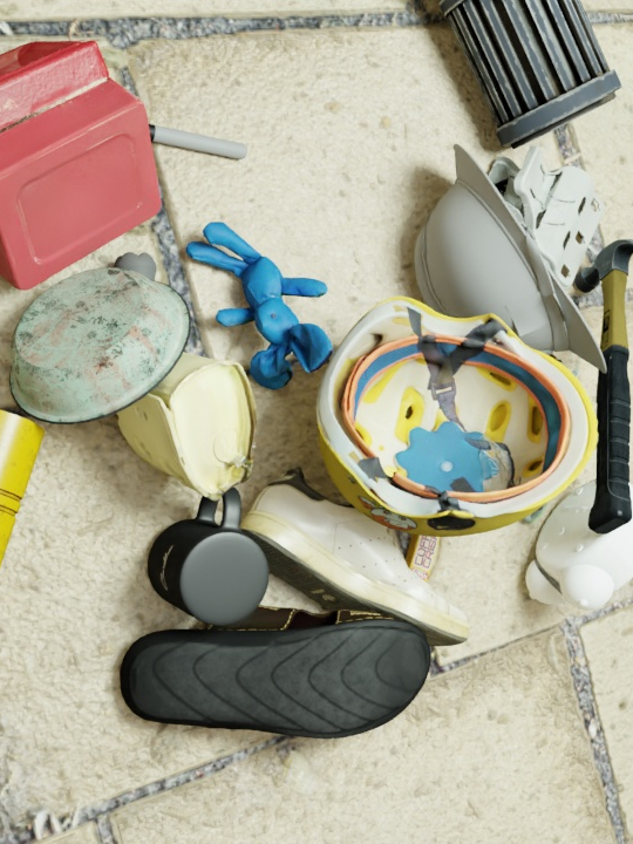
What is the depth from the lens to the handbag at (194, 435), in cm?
89.4
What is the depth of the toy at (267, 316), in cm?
98.1
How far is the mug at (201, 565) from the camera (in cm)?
91.1
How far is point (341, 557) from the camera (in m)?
0.956
